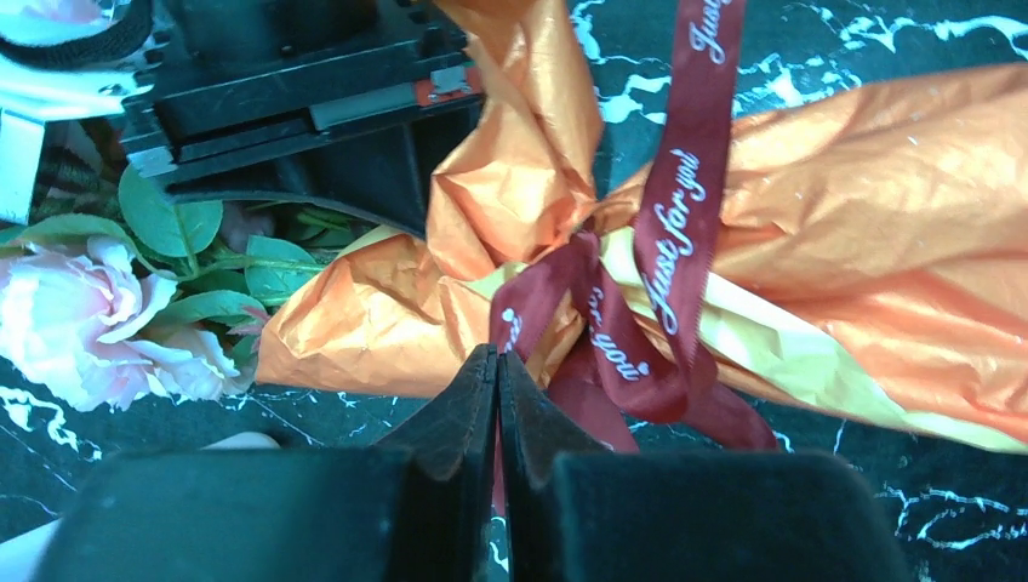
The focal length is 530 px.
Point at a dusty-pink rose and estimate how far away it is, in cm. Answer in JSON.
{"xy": [76, 302], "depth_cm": 17.7}
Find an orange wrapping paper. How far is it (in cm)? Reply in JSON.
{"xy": [875, 209], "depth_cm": 14.2}
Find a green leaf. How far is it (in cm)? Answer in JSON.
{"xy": [172, 227], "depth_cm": 19.1}
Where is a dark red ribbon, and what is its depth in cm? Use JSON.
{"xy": [622, 378], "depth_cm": 17.8}
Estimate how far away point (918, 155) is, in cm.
13.9
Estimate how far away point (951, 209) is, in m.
0.138
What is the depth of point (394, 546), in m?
0.033
